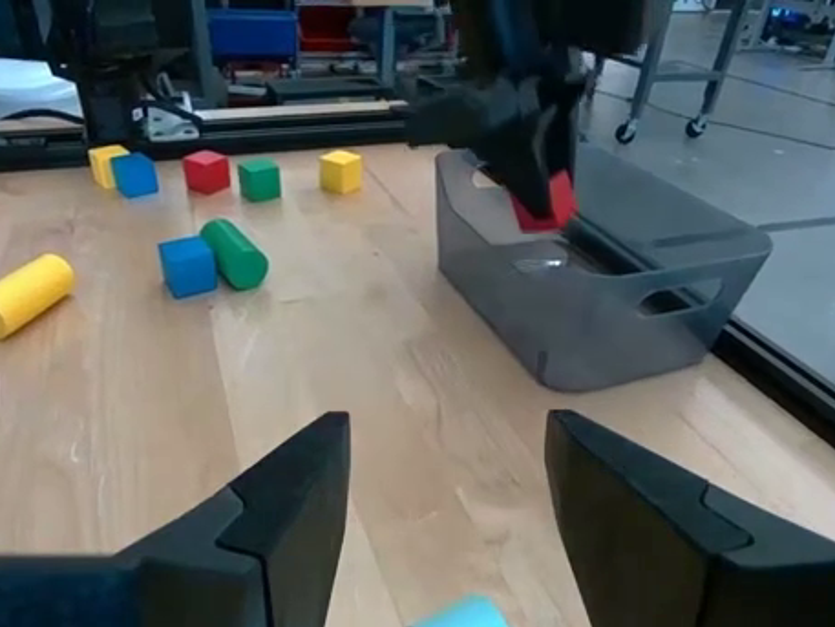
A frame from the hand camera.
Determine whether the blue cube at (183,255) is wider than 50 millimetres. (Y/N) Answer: N
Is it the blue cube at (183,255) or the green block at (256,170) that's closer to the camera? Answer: Going with the blue cube.
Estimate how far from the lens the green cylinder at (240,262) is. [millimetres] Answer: Maybe 408 millimetres.
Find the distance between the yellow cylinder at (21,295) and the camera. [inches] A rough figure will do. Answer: Roughly 14 inches from the viewpoint.
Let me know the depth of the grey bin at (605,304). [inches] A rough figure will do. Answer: Roughly 12 inches from the viewpoint.
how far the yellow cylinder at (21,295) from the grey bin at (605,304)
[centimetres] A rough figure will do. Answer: Around 34 centimetres.
